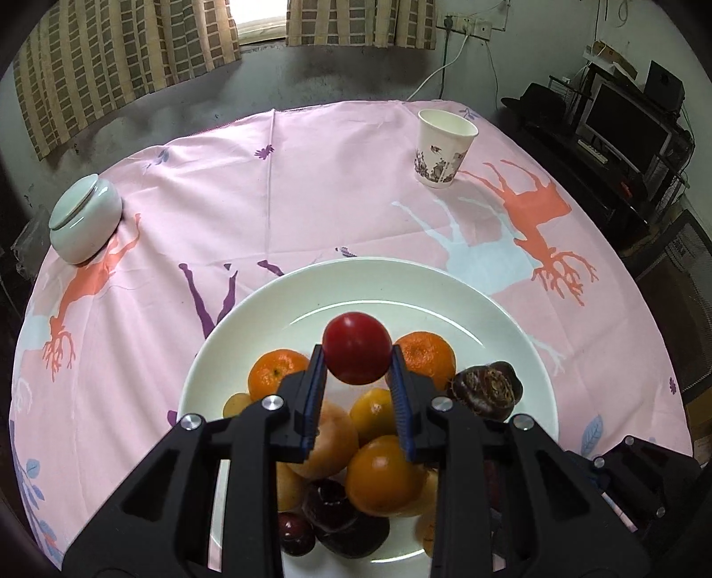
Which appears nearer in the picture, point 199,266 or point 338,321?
point 338,321

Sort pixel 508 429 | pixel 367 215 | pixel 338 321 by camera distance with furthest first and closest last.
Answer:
pixel 367 215 → pixel 338 321 → pixel 508 429

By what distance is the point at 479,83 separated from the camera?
2.693ft

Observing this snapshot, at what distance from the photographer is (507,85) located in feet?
2.70

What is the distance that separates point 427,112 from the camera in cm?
27.5

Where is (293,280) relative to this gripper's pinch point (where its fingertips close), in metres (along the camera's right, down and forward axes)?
(-0.045, -0.036, 0.065)

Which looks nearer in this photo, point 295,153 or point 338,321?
point 338,321

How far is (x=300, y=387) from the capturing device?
8.8cm

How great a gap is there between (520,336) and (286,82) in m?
0.97

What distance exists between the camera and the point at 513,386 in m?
0.15

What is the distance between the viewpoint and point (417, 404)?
0.08 meters

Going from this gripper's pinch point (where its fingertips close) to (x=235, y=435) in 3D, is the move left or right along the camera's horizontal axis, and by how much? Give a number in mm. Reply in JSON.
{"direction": "left", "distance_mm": 33}

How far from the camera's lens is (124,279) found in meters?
0.23

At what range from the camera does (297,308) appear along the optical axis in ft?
0.64

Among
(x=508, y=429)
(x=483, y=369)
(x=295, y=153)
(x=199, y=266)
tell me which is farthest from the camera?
(x=295, y=153)

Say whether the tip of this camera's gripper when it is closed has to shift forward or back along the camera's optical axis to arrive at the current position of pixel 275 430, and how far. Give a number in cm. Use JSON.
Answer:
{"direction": "back", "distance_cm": 6.0}

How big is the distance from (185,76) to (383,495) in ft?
3.18

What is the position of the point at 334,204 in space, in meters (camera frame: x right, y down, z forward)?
(-0.023, -0.085, 0.290)

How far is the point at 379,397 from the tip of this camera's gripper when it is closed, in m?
0.04

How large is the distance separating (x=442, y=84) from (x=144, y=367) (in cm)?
116.3

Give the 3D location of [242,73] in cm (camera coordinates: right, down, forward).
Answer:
(-37.1, -68.3, 64.1)

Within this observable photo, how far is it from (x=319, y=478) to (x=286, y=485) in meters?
0.02

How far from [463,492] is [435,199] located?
11.75 inches

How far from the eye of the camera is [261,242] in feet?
0.85

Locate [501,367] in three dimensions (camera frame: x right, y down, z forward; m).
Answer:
(0.099, 0.057, 0.160)

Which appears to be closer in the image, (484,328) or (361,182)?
(484,328)

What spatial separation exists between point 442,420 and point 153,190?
1.462 ft
